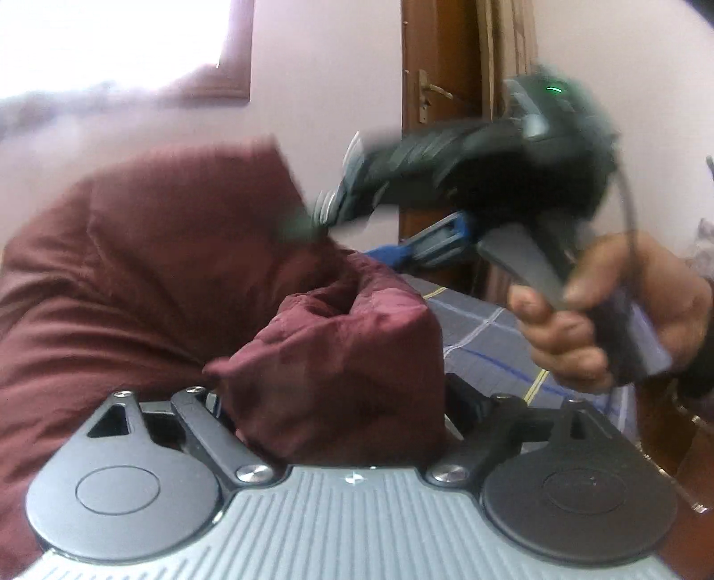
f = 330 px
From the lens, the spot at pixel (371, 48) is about 703 mm away.
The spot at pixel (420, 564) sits 39 mm from the camera.
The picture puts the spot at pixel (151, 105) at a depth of 411 mm.
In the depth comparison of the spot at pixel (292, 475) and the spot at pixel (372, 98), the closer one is the spot at pixel (292, 475).
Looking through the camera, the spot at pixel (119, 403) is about 77 mm away.
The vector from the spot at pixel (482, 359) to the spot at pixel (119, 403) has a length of 401 mm.
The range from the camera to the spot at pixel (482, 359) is 401 mm.
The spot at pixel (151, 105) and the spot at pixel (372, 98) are 564 mm apart.
